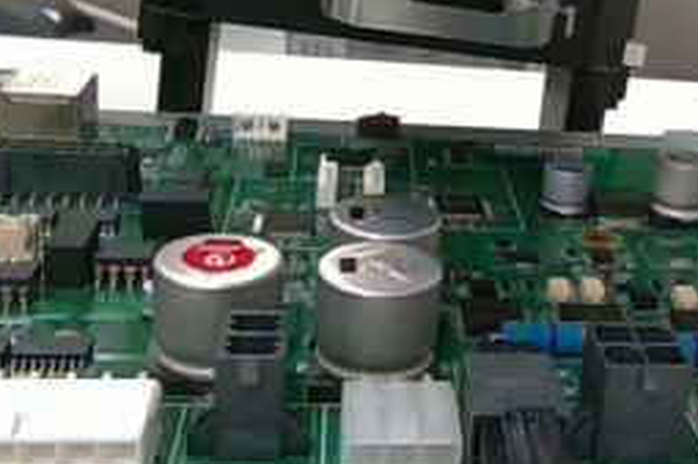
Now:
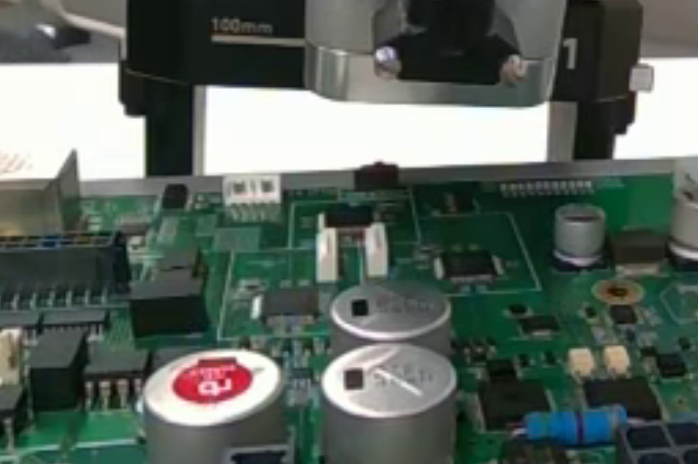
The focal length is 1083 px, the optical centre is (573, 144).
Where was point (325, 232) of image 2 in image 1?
[326, 165]
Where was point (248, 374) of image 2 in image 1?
[251, 254]
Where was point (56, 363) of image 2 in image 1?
[70, 243]
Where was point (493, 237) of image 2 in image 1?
[484, 185]
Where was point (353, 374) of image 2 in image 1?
[347, 261]
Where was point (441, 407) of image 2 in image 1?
[426, 295]
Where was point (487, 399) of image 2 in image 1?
[468, 311]
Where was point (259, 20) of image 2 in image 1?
out of view
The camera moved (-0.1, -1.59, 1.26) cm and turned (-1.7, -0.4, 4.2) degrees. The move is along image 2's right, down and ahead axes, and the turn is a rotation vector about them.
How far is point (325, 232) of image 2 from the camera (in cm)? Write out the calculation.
Same point in image 1: (326, 165)
Lens distortion: small
With the camera's turn undone = (326, 165) rotated by (1.7, 0.4, -4.2) degrees = (335, 151)
Shift in y = 151 - 232 = -81 px
Pixels from centre = 151 - 144 = 7 px
Depth = (focal length × move down - pixels from centre × move ahead) / shift = (1083 × (-1.59) - 7 × 1.26) / (-81) = (-1721.97 - 8.82) / (-81) = -1730.79 / (-81) = 21.4 cm
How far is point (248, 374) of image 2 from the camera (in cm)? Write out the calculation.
Same point in image 1: (251, 254)
Lens distortion: small
With the camera's turn undone = (251, 254) rotated by (1.7, 0.4, -4.2) degrees = (268, 244)
Shift in y = 244 - 374 = -130 px
Pixels from centre = 244 - 144 = 100 px
Depth = (focal length × move down - pixels from centre × move ahead) / shift = (1083 × (-1.59) - 100 × 1.26) / (-130) = (-1721.97 - 126) / (-130) = -1847.97 / (-130) = 14.2 cm
